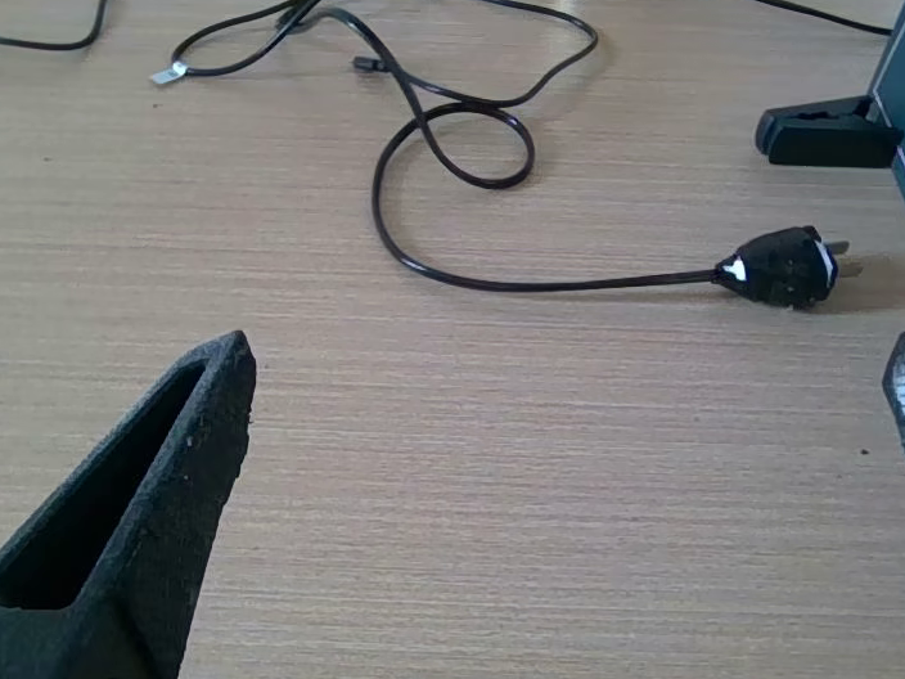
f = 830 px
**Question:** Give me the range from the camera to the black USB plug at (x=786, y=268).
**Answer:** Approx. 34.1 cm

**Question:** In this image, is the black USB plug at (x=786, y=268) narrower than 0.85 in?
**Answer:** No

